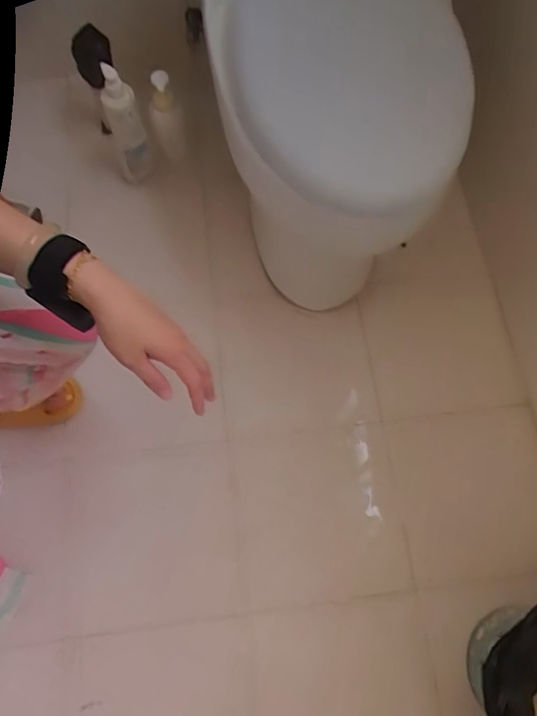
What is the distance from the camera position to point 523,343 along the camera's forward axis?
106.4 cm

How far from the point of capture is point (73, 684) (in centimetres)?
82.3

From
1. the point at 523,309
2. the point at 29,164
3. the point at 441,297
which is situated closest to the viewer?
the point at 523,309

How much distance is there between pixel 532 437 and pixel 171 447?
0.680 meters

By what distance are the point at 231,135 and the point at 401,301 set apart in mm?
620

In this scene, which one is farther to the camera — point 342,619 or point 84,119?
point 84,119

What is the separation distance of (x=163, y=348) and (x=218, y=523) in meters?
0.509

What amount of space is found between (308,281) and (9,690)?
0.824m

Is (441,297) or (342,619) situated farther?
(441,297)

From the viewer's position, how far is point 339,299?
0.975 metres

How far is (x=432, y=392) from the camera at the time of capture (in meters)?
1.210

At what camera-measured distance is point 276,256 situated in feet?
3.213

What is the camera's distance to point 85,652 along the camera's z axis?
842 mm

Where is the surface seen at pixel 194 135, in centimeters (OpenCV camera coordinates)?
(-14.4, -43.4, 101.0)

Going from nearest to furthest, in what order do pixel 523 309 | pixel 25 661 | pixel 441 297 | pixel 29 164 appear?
pixel 25 661 → pixel 523 309 → pixel 441 297 → pixel 29 164

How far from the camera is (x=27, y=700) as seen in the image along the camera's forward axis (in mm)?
803

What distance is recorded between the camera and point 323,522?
2.974 ft

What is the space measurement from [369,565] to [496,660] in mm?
237

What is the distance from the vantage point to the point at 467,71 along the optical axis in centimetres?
62.7

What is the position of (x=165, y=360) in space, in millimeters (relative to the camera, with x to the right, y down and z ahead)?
(-96, 3, 484)

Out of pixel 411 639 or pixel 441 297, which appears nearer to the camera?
pixel 411 639

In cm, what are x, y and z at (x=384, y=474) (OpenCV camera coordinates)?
(21.4, 21.6, 95.6)

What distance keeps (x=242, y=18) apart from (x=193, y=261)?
561 millimetres
